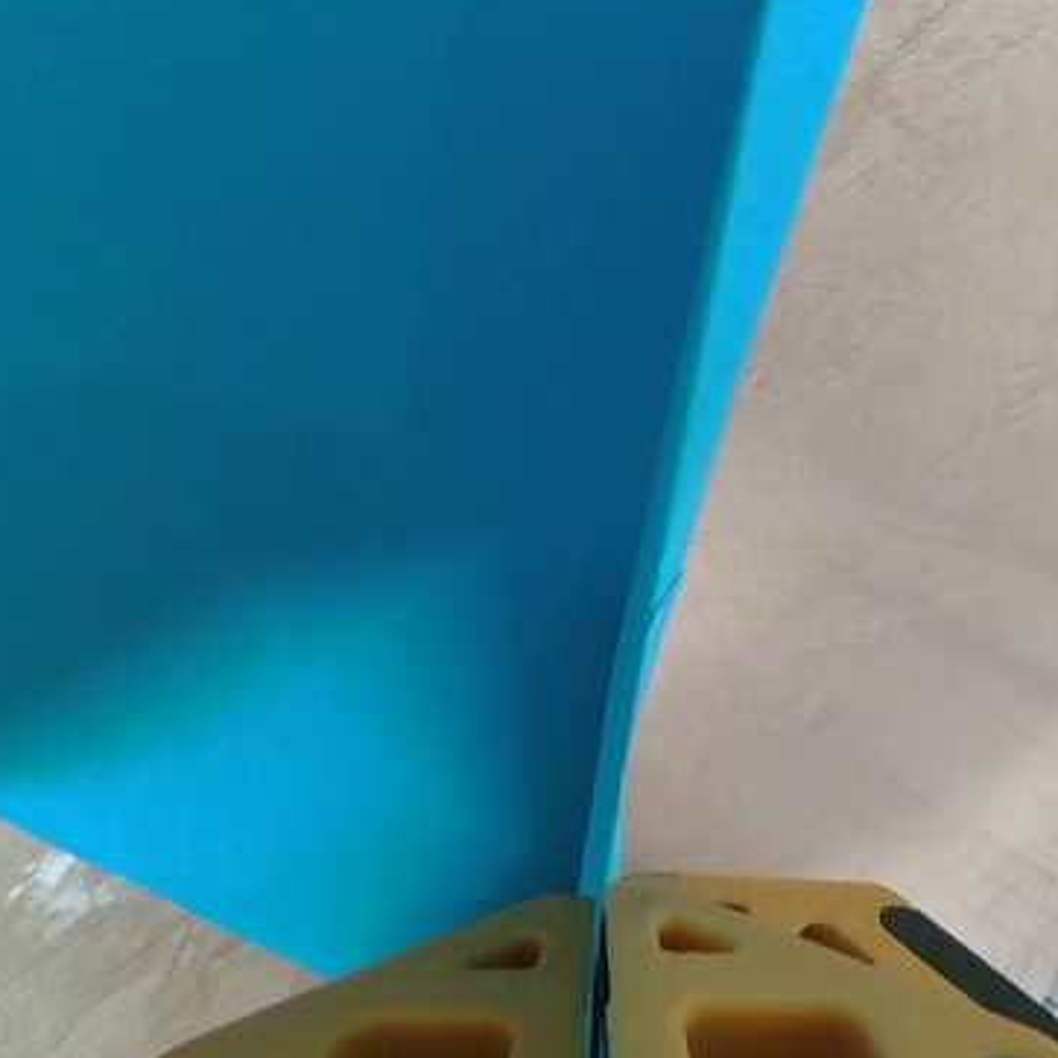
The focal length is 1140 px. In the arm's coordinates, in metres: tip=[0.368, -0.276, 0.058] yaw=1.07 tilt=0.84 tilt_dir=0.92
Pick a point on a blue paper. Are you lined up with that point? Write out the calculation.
Blue paper: pixel (343, 176)
Going straight down, the gripper lands at: (305, 713)
Gap right in the picture ≈ -0.003 m
Gap up in the picture ≈ 0.059 m
Picture right, in the arm's axes = (cos(yaw), sin(yaw)) = (cos(1.07), sin(1.07)) = (0.480, 0.877)
Picture up, in the arm's axes = (-sin(yaw), cos(yaw)) = (-0.877, 0.480)
Move = gap right × picture right + gap up × picture up = -0.003 × (0.480, 0.877) + 0.059 × (-0.877, 0.480) = (-0.053, 0.026) m
New position = tip + move = (0.368, -0.276) + (-0.053, 0.026) = (0.315, -0.250) m
Distance to move = √((-0.053)² + 0.026²) = 0.059 m
Lined up (within 0.02 m)? 0.059 ≥ 0.02, so no
